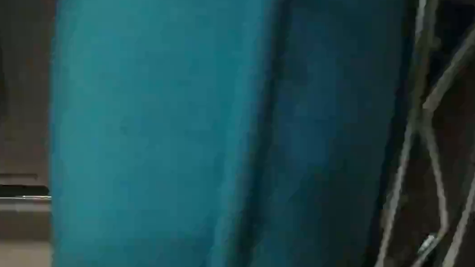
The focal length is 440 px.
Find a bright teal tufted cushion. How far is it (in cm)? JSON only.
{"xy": [229, 41], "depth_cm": 7.0}
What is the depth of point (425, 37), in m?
0.097
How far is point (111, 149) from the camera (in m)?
0.083
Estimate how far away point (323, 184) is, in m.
0.080
